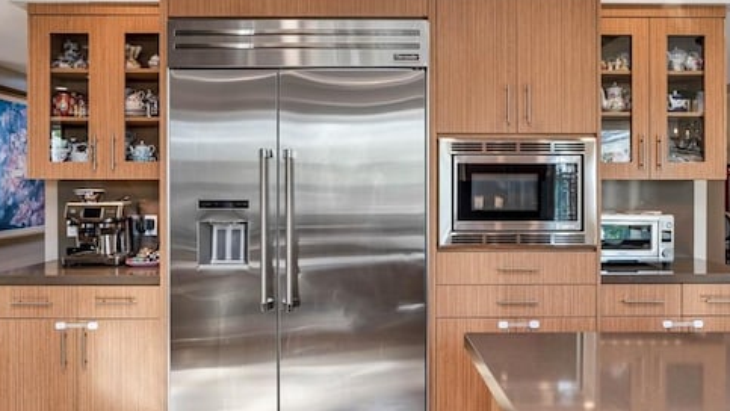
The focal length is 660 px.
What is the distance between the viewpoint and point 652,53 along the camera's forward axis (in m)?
3.45

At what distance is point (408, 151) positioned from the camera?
10.1 ft

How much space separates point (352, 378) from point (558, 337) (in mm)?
1487

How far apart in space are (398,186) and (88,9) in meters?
1.83

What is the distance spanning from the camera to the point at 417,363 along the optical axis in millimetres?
3097

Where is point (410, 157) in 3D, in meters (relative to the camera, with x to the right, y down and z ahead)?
(0.21, -0.22, 3.09)

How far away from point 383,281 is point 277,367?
0.63 meters

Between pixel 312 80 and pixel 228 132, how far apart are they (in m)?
0.45

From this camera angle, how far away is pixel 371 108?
309 centimetres

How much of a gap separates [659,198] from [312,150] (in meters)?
2.09

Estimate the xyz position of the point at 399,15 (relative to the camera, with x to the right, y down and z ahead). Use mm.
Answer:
(165, -894, 3123)

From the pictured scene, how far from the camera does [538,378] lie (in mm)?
1421

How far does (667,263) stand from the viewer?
3.49m

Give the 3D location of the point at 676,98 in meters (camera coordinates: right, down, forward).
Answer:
(1.67, -0.57, 3.53)

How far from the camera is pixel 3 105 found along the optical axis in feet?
19.7

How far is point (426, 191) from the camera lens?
3098 millimetres

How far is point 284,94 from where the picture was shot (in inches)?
121

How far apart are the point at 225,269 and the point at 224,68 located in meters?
0.93
